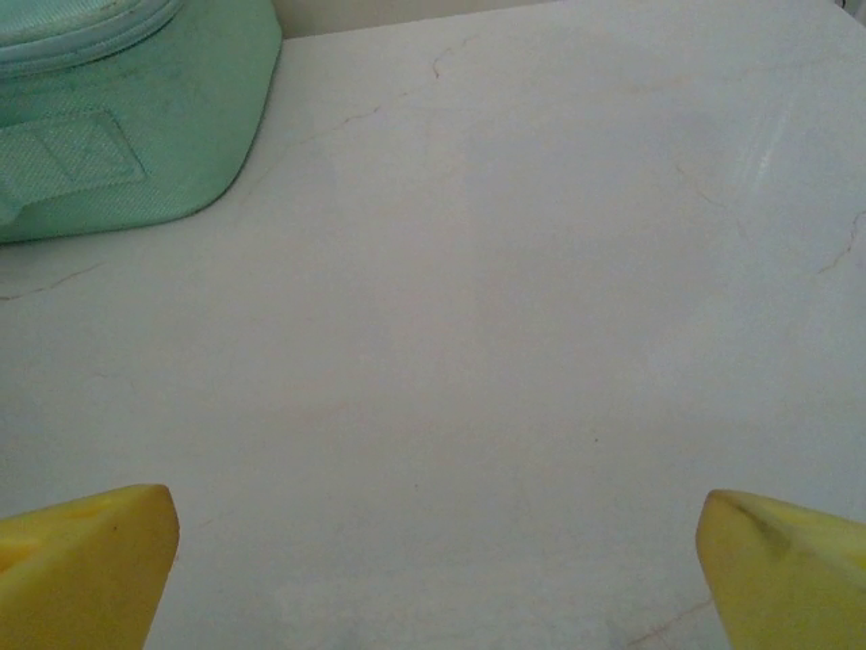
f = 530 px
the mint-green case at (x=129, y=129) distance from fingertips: 21 centimetres
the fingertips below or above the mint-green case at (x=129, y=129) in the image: below
